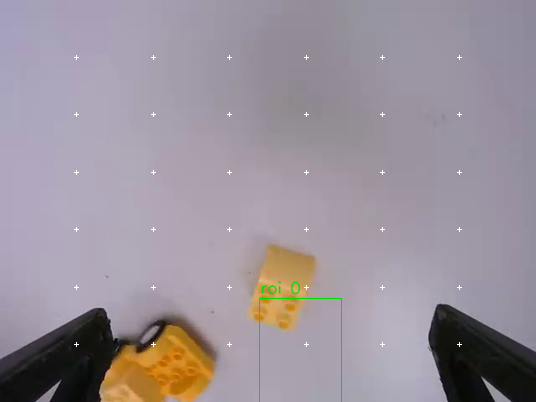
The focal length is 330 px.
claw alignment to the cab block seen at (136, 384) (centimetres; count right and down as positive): (-9.9, 15.2)
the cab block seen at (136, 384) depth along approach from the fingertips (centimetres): 8.8
